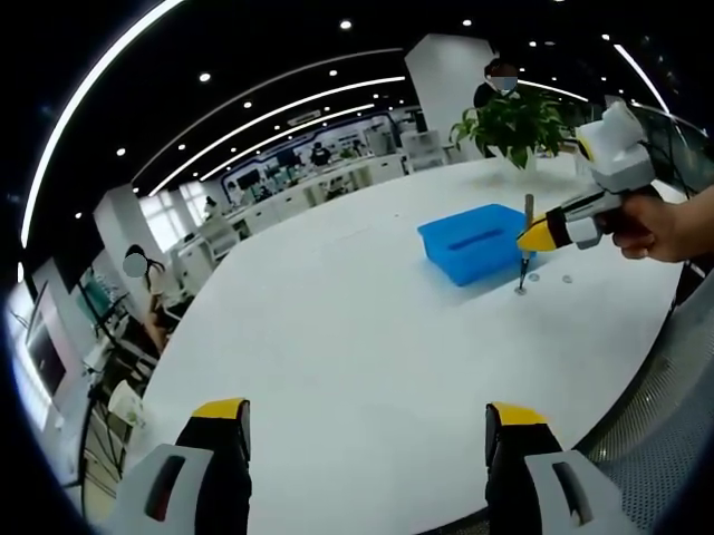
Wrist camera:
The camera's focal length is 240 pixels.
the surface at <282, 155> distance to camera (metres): 4.396
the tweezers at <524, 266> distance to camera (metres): 0.232
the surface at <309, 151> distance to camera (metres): 4.487
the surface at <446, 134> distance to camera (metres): 2.762
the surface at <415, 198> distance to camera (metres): 0.676
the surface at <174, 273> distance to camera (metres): 1.597
